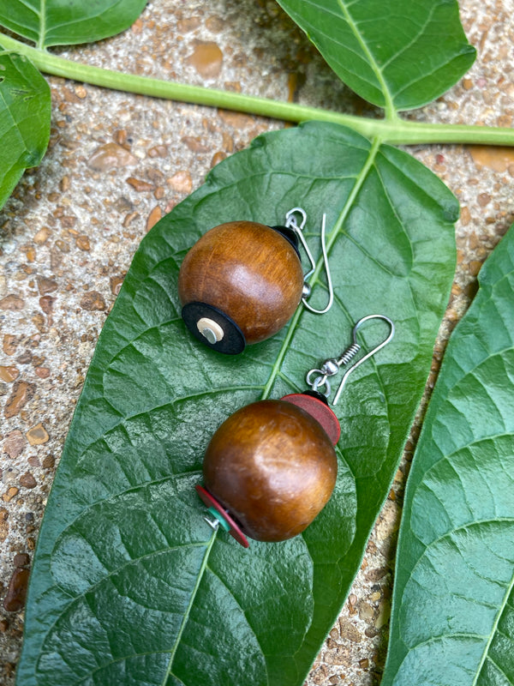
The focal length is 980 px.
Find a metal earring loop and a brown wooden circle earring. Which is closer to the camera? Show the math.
Metal earring loop: at (311, 259), depth ≈ 19.6 cm
Brown wooden circle earring: at (278, 457), depth ≈ 16.6 cm
Depths: 16.6 < 19.6
Closer to the camera: brown wooden circle earring
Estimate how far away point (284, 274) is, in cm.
17.9
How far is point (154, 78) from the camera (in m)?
0.214
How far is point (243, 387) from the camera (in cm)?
18.7
